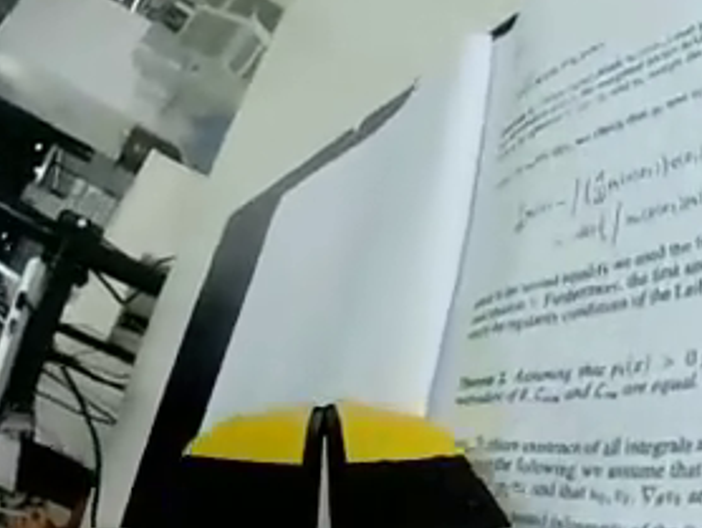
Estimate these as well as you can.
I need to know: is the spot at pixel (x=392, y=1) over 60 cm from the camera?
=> no
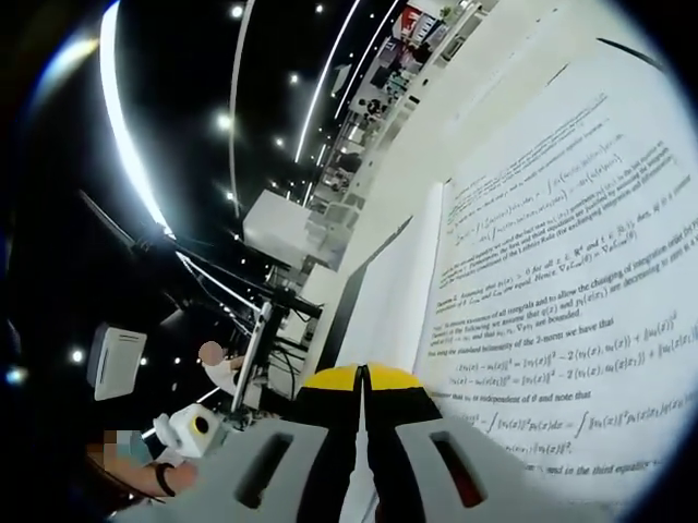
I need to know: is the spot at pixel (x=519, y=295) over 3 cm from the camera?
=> yes
